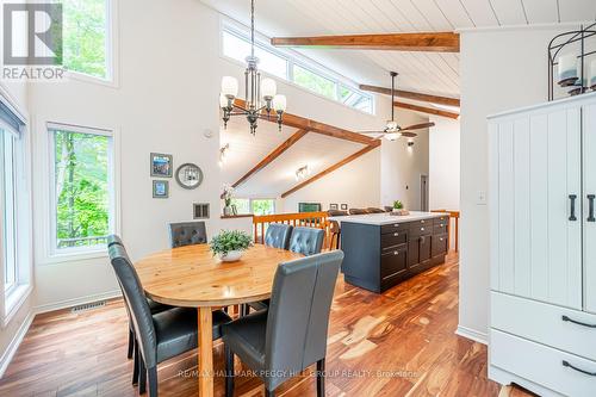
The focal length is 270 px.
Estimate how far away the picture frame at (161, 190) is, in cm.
370.5
